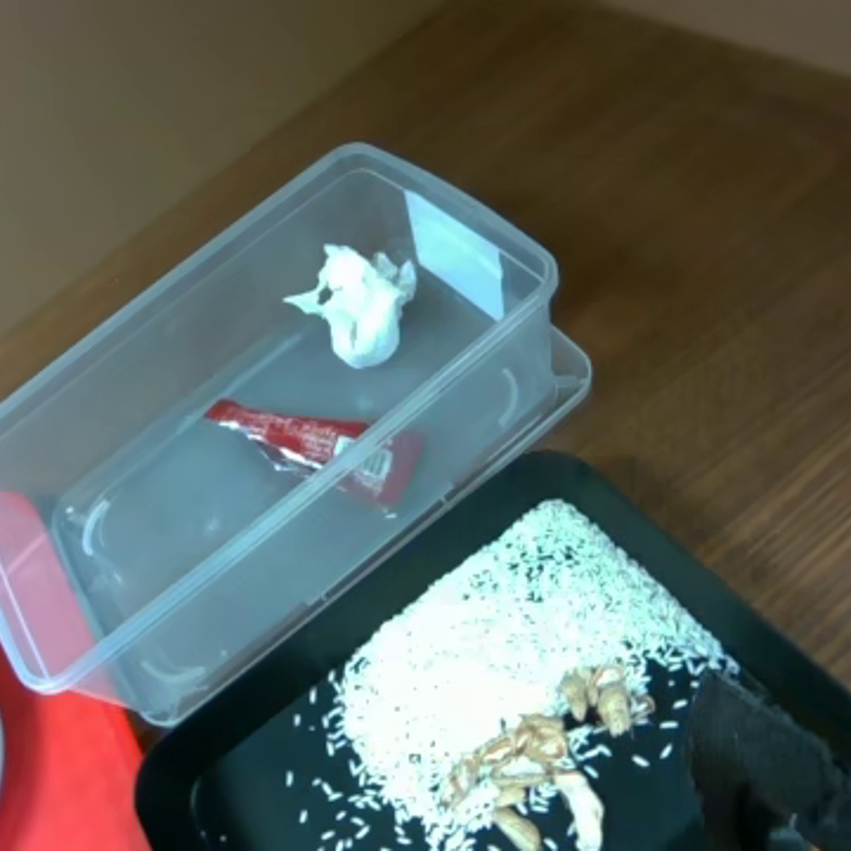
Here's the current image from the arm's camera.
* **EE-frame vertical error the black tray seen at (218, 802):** Down: 25.7 cm.
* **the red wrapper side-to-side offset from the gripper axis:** Left: 1.1 cm.
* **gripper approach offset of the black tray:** 19.4 cm.
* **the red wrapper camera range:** 45.5 cm.
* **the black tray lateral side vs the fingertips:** Left.
